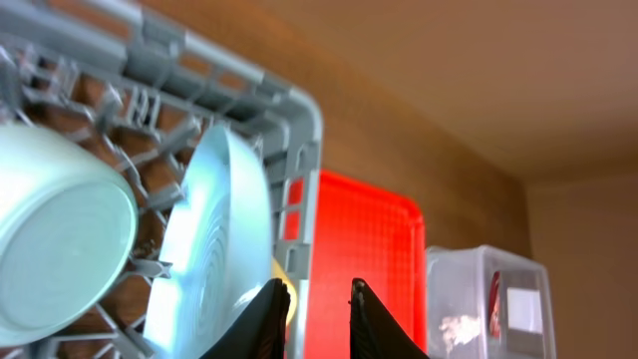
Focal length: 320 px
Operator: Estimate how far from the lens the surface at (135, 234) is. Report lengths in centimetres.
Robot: About 20.4 cm.
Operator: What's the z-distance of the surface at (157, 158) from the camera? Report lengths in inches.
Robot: About 11.6 in.
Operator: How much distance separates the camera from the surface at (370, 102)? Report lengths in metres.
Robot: About 0.527 m.
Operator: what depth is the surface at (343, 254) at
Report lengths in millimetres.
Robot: About 428 mm.
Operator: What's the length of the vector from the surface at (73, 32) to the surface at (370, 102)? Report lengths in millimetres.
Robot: About 399 mm.
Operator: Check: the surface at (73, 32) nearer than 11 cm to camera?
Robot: No.
